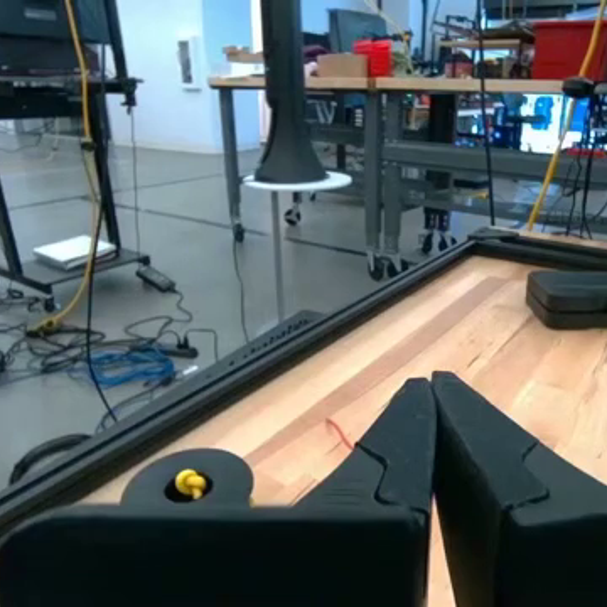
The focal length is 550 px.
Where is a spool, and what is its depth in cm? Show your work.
Pixel: (150, 489)
Edge pixels: (134, 478), (252, 478)
Apparent size = 252 - 134 = 118 px
Physical size ≈ 6.3 cm
Depth = focal length * physical size / apparent size = 550 * 6.3 / 118 = 29.4 cm
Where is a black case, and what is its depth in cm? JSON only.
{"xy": [577, 300], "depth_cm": 55.5}
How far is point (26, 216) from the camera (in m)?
3.447
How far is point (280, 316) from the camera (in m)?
2.193
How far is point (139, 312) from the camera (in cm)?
245.2
